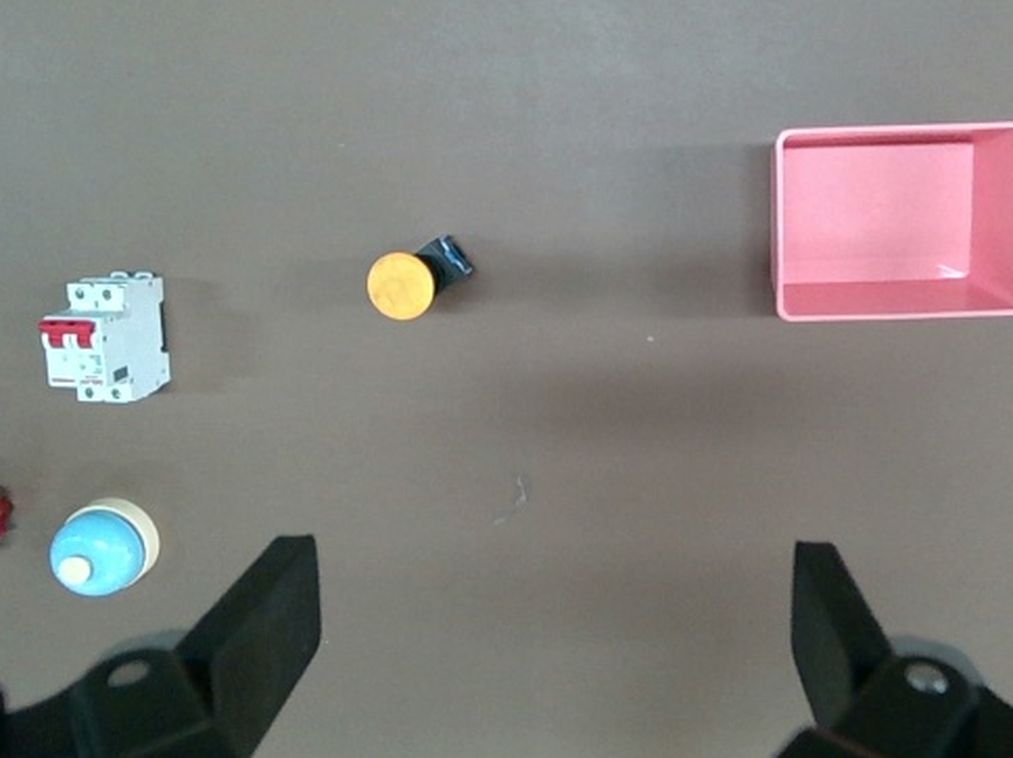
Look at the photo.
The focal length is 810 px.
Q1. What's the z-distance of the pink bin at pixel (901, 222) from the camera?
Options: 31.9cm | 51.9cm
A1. 51.9cm

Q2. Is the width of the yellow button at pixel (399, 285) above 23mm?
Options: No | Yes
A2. Yes

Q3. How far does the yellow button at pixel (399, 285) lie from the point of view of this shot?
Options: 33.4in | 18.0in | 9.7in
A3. 18.0in

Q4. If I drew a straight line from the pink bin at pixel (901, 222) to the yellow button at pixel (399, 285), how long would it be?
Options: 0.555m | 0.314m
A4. 0.314m

